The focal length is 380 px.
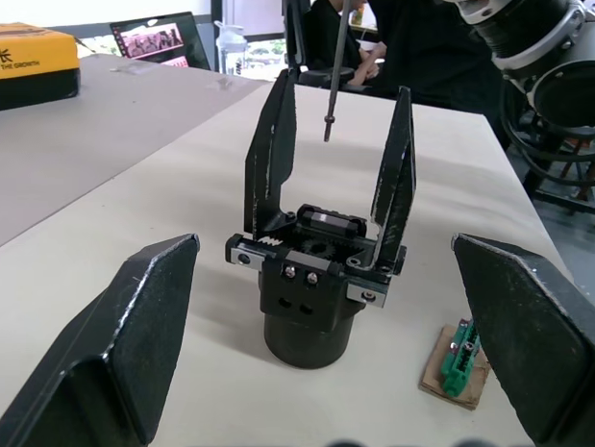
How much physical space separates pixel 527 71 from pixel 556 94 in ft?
0.09

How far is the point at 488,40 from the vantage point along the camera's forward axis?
295 mm

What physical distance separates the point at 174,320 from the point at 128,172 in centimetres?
31.7

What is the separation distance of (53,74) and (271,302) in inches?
19.08

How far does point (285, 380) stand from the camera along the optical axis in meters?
0.19

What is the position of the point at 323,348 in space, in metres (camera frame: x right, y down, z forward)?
(0.013, 0.062, 0.188)

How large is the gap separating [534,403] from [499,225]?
30.4 cm

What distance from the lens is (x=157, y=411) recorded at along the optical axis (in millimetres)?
73

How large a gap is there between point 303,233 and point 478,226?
0.21 metres

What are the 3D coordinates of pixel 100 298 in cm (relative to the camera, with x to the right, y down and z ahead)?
(-3.5, 1.3, 6.7)

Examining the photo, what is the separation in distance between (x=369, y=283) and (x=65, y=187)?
0.29m

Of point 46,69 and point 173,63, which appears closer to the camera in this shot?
point 46,69

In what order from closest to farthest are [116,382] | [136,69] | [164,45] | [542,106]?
[116,382] < [542,106] < [136,69] < [164,45]

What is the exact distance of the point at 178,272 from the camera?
0.09m

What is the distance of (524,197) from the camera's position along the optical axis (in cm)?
39.0

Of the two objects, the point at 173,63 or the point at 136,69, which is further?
the point at 173,63

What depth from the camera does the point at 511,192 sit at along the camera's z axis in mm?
400

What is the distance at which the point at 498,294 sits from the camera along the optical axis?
0.265 ft

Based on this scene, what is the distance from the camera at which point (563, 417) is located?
0.208 feet

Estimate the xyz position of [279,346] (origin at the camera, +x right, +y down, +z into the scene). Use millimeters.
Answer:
(-9, 63, 194)

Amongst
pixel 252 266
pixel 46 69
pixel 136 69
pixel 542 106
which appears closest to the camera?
pixel 252 266

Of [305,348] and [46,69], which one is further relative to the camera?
[46,69]

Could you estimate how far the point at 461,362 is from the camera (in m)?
0.19
